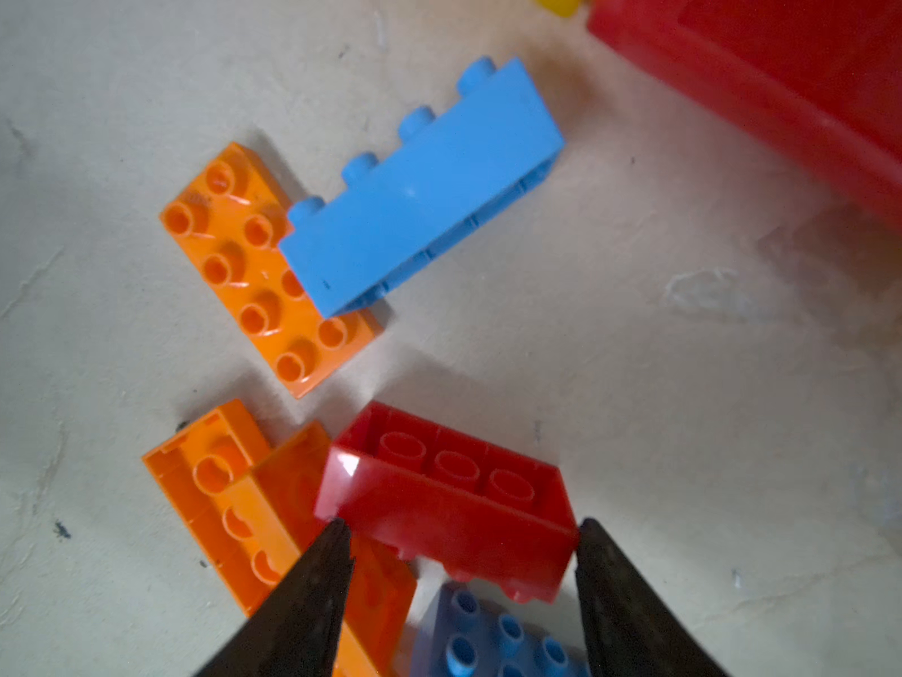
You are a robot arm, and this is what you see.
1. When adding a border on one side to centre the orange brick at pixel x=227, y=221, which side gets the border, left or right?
Left
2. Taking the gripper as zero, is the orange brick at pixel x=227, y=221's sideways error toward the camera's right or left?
Left
